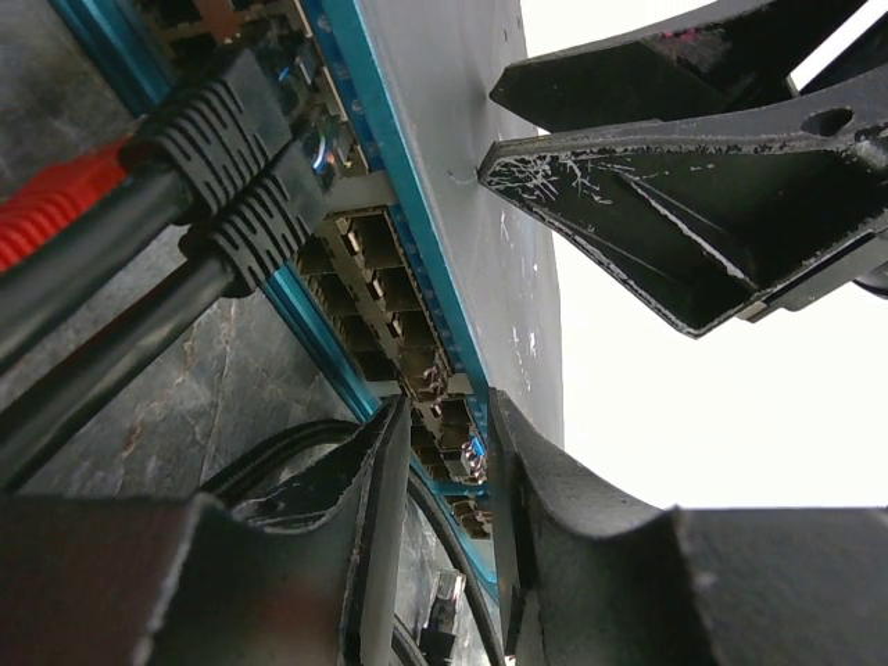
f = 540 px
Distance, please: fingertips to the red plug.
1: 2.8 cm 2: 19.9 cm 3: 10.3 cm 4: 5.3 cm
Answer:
3: 10.3 cm
